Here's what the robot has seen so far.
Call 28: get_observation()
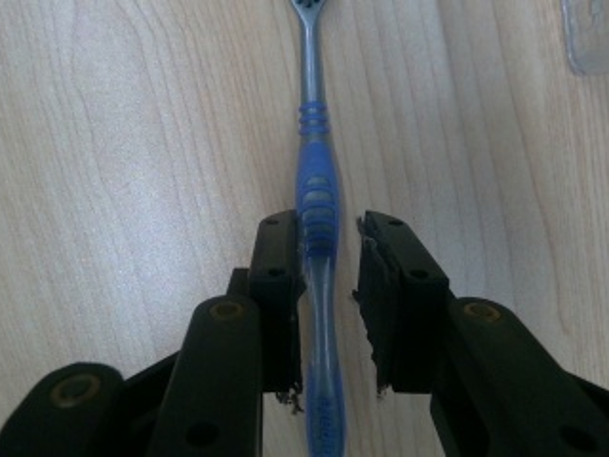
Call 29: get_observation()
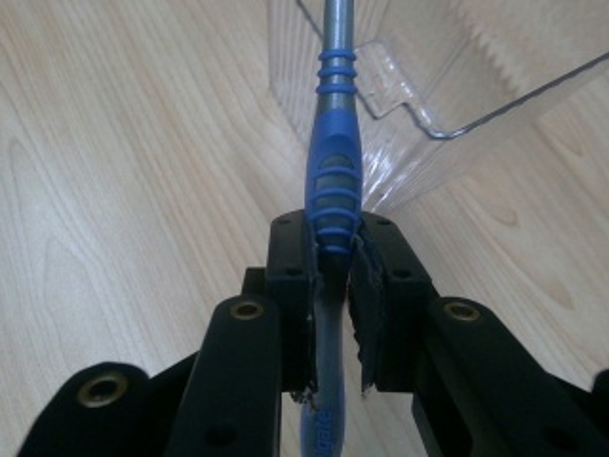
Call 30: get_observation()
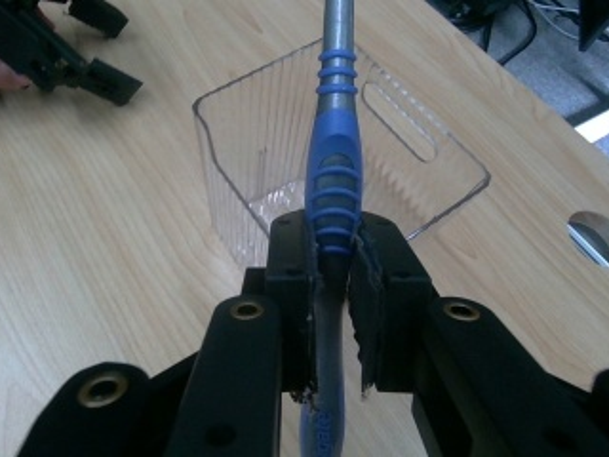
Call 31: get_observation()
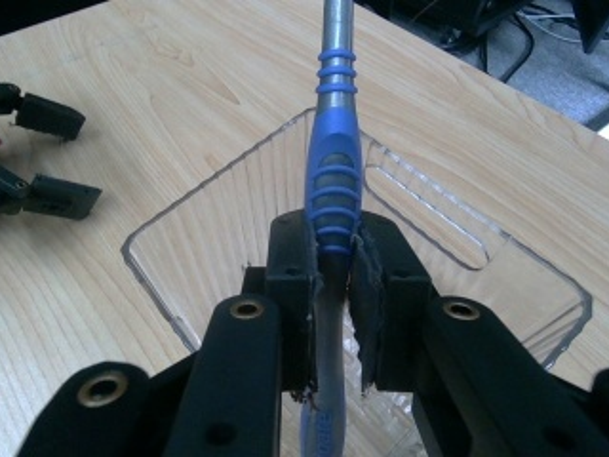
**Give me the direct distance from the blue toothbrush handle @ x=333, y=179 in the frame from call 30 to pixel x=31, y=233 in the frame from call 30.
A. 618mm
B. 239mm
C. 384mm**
B. 239mm

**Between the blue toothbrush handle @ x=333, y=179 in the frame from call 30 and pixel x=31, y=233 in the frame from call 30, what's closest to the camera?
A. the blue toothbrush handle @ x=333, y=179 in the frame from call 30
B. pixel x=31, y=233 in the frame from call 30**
A. the blue toothbrush handle @ x=333, y=179 in the frame from call 30

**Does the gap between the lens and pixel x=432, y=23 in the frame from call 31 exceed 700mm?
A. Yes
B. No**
A. Yes

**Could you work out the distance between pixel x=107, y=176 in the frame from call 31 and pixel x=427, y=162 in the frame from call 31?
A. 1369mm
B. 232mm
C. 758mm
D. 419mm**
B. 232mm

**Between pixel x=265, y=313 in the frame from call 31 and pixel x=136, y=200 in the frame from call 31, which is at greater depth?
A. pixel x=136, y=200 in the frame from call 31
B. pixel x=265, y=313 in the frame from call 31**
A. pixel x=136, y=200 in the frame from call 31

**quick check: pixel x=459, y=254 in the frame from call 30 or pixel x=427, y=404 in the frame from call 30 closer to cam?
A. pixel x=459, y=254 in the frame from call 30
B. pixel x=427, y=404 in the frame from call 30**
B. pixel x=427, y=404 in the frame from call 30

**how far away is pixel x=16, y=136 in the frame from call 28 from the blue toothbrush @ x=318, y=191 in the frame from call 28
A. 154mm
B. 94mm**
B. 94mm

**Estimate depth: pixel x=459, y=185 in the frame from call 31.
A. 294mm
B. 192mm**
A. 294mm

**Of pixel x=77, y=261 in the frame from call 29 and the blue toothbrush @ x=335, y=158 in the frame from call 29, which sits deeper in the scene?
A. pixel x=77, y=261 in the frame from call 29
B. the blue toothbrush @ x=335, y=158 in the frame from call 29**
A. pixel x=77, y=261 in the frame from call 29

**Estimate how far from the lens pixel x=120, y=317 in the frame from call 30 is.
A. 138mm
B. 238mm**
B. 238mm

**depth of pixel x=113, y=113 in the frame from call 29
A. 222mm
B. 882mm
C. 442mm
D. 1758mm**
A. 222mm

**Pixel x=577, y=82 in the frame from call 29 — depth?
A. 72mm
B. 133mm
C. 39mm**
B. 133mm

